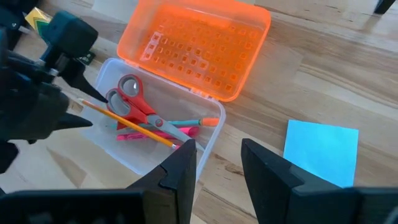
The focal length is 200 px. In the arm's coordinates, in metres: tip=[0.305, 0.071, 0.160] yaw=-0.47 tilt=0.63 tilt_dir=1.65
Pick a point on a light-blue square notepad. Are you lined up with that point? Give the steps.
Light-blue square notepad: at (320, 152)
Spot straight below the gripper: (257, 147)
Offset right in the image: about 0.074 m
Offset up in the image: about -0.006 m
Image right, in the arm's axes = (cos(yaw), sin(yaw)) = (cos(-0.47), sin(-0.47)) = (0.892, -0.453)
Image up, in the arm's axes = (-sin(yaw), cos(yaw)) = (0.453, 0.892)
Move = offset right * image right + offset up * image up = 0.074 * (0.892, -0.453) + (-0.006) * (0.453, 0.892) = (0.063, -0.039) m
Target = tip + move = (0.305, 0.071) + (0.063, -0.039) = (0.368, 0.032) m
Length of the move = sqrt(0.063^2 + (-0.039)^2) = 0.074 m
Lined up (within 0.02 m)? 0.074 >= 0.02, so no
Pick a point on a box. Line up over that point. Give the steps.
Box: at (208, 133)
Spot straight below the gripper: (257, 147)
Offset right in the image: about -0.065 m
Offset up in the image: about 0.018 m
Image right, in the arm's axes = (cos(yaw), sin(yaw)) = (cos(-0.47), sin(-0.47)) = (0.892, -0.453)
Image up, in the arm's axes = (-sin(yaw), cos(yaw)) = (0.453, 0.892)
Move = offset right * image right + offset up * image up = -0.065 * (0.892, -0.453) + 0.018 * (0.453, 0.892) = (-0.050, 0.046) m
Target = tip + move = (0.305, 0.071) + (-0.050, 0.046) = (0.255, 0.117) m
Length of the move = sqrt((-0.050)^2 + 0.046^2) = 0.068 m
Lined up already (within 0.02 m)? 0.068 >= 0.02, so no
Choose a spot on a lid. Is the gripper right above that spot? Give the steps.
Lid: at (195, 46)
Spot straight below the gripper: (257, 147)
Offset right in the image: about -0.086 m
Offset up in the image: about 0.157 m
Image right, in the arm's axes = (cos(yaw), sin(yaw)) = (cos(-0.47), sin(-0.47)) = (0.892, -0.453)
Image up, in the arm's axes = (-sin(yaw), cos(yaw)) = (0.453, 0.892)
Move = offset right * image right + offset up * image up = -0.086 * (0.892, -0.453) + 0.157 * (0.453, 0.892) = (-0.006, 0.179) m
Target = tip + move = (0.305, 0.071) + (-0.006, 0.179) = (0.299, 0.250) m
Length of the move = sqrt((-0.006)^2 + 0.179^2) = 0.179 m
Lined up (within 0.02 m)? 0.179 >= 0.02, so no
